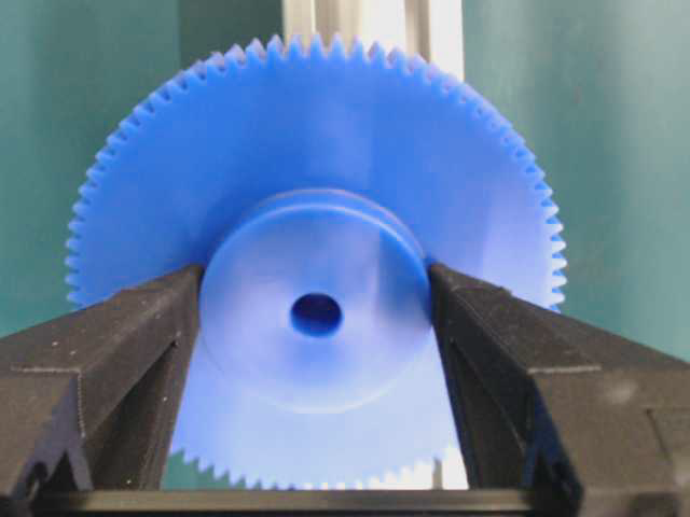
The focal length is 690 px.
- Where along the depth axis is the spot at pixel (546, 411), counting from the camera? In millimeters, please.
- 90 millimeters from the camera.
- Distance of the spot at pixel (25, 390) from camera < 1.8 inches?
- nope
